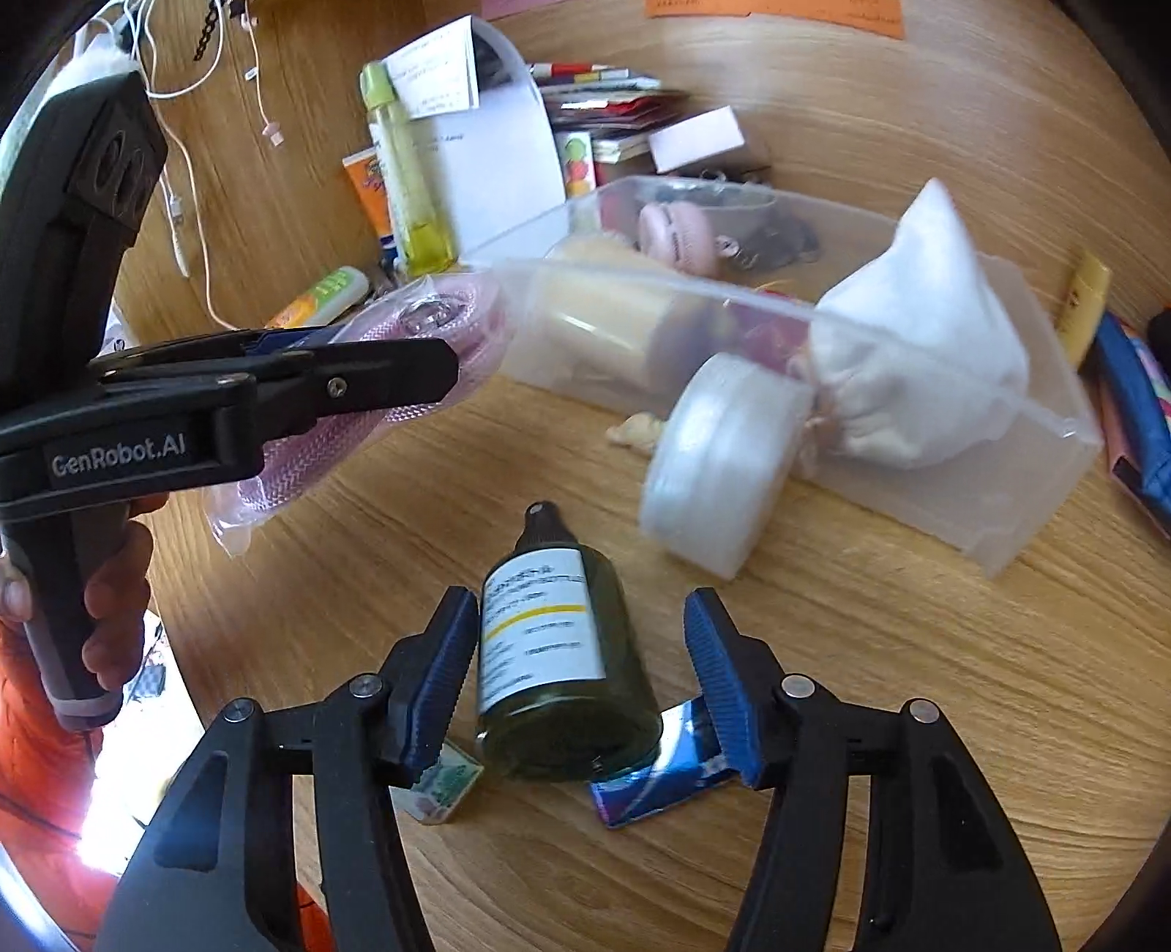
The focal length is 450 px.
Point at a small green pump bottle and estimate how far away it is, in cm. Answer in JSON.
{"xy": [567, 698], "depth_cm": 8.4}
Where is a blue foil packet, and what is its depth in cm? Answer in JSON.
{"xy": [689, 764], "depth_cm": 10.0}
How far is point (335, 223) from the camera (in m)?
0.342
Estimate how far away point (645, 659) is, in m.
0.130
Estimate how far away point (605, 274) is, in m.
0.144
